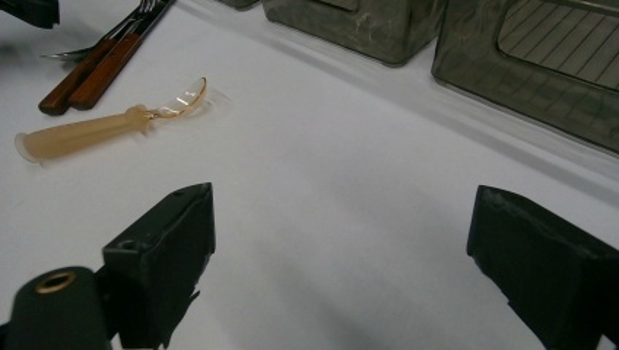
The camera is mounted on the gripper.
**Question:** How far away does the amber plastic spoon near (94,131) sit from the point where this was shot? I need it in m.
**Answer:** Roughly 0.212 metres.

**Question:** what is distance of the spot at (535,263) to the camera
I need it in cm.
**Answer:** Roughly 7.1 centimetres.

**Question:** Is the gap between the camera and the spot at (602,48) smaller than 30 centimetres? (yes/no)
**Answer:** Yes.

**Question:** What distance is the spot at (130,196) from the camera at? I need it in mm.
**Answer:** Roughly 186 millimetres.

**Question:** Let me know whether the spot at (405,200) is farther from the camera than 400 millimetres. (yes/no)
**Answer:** No.

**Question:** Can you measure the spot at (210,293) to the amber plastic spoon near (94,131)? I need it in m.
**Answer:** Roughly 0.147 metres.

